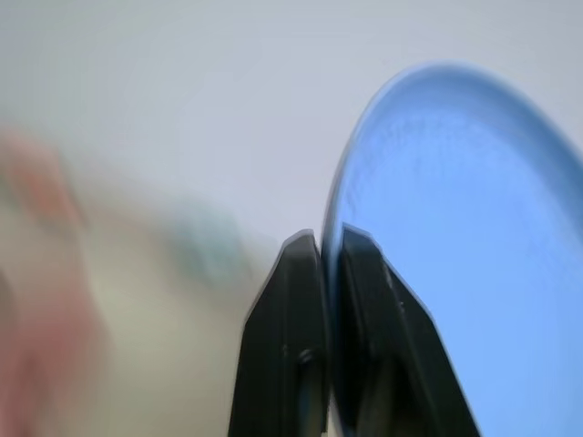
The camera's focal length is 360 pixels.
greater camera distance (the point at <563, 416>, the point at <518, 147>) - The point at <518, 147>.
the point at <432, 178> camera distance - 144 millimeters.
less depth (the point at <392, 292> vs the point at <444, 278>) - The point at <392, 292>.
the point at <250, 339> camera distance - 64 millimeters.
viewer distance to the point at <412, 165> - 139 millimeters.
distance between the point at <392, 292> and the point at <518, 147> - 156 millimeters.
